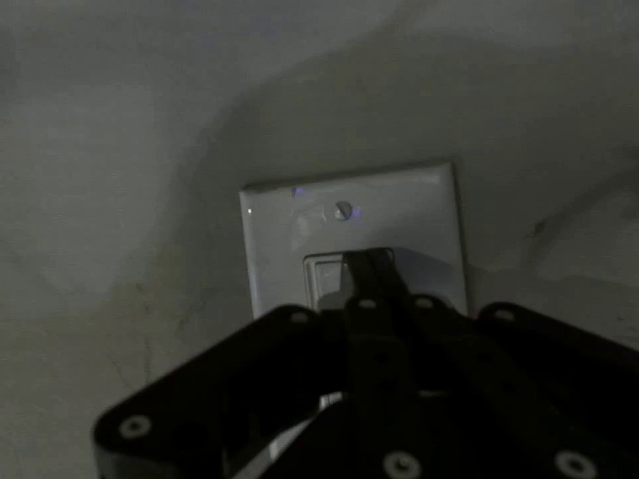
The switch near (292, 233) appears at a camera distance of 7.3 in.
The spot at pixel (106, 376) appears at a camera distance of 8.2 in.
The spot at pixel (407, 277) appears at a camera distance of 7.1 in.
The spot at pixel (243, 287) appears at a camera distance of 7.8 in.
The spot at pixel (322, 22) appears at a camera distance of 7.5 in.
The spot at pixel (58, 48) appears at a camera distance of 8.3 in.
